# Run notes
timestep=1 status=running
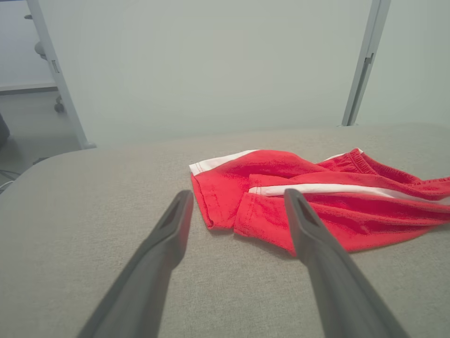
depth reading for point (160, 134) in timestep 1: 33.4 in
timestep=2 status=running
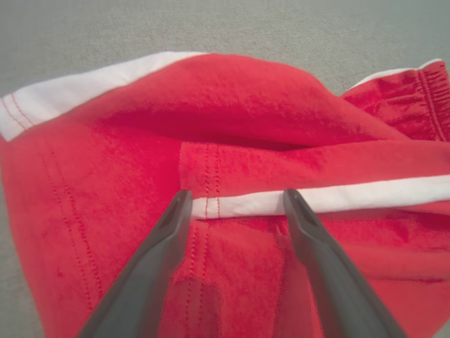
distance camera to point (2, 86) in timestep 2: 5.7 in
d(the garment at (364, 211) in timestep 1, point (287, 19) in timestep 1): 25.9 in
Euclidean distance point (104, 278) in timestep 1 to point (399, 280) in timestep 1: 12.5 in
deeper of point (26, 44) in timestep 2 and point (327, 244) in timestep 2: point (26, 44) in timestep 2
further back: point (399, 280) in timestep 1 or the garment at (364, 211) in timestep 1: the garment at (364, 211) in timestep 1
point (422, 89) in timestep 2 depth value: 5.2 in
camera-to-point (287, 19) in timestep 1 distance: 27.5 in
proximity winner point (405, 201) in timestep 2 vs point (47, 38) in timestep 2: point (405, 201) in timestep 2
